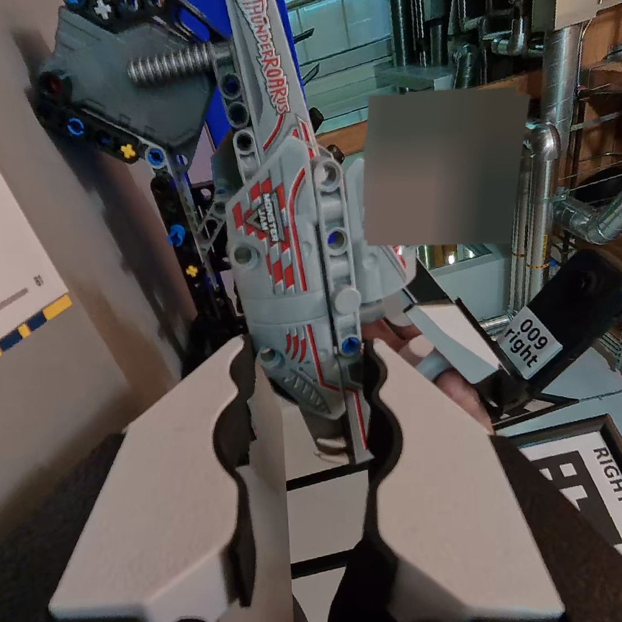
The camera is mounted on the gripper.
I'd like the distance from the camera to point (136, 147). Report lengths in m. About 0.163 m.
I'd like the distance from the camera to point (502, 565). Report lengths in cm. 6.3 cm, roughly.
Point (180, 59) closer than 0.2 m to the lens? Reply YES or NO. YES
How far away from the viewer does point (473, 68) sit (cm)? Roughly 481.1 cm from the viewpoint.
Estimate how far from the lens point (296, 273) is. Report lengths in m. About 0.133 m from the camera.
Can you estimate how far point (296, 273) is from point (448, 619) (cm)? Approximately 9.5 cm.
